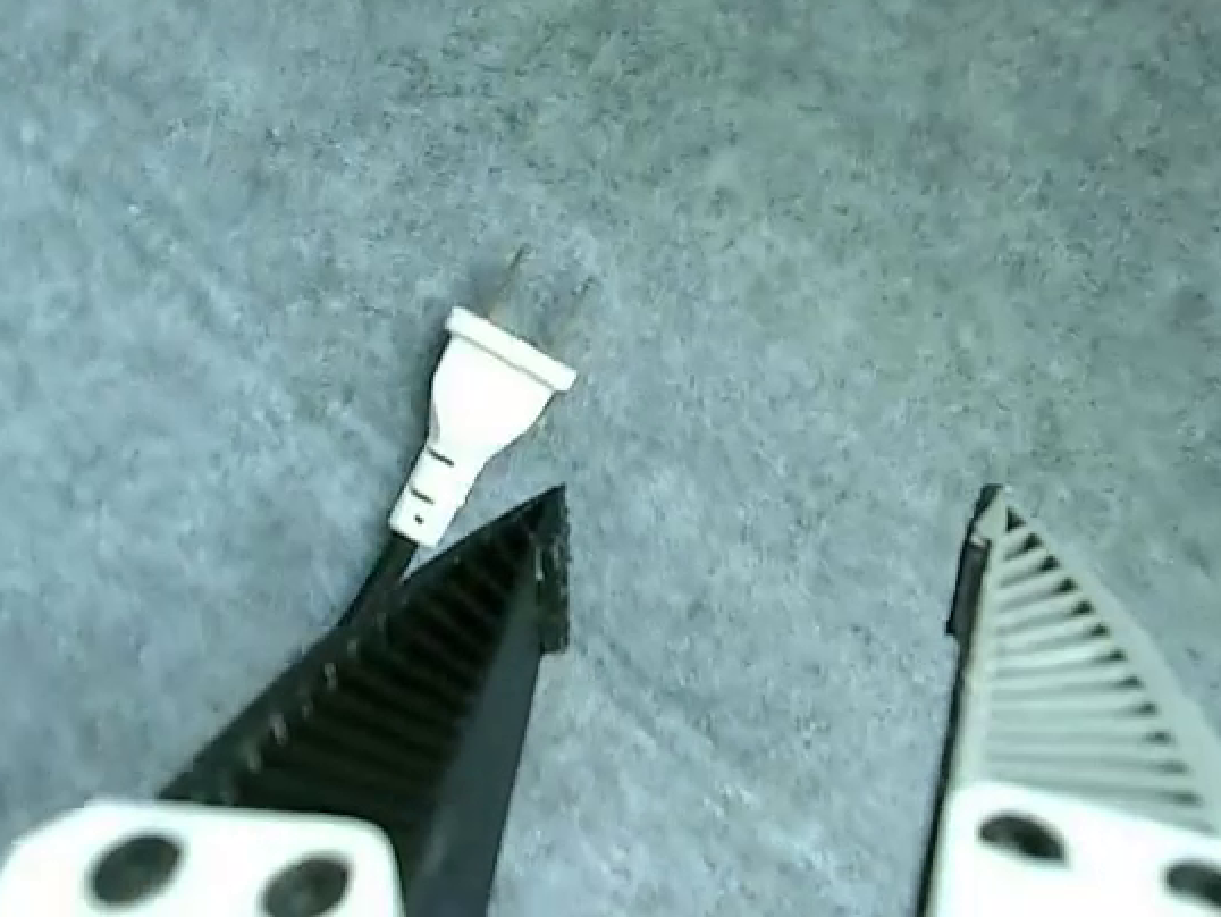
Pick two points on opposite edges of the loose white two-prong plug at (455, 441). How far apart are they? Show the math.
Physical size ≈ 3.9 cm
Opposite edges: (399, 535), (517, 338)
Size in the image = √((517 − 399)² + (535 − 338)²) = 230 px
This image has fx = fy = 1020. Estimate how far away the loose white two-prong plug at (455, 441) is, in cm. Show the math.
Depth = focal length × physical size ÷ size in the image = 1020 × 3.9 ÷ 230 = 17.3 cm
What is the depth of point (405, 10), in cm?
18.4
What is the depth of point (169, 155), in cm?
17.9
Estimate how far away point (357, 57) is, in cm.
18.3
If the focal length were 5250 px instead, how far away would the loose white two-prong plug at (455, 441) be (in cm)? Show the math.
Depth = focal length × physical size ÷ size in the image = 5250 × 3.9 ÷ 230 = 89.0 cm
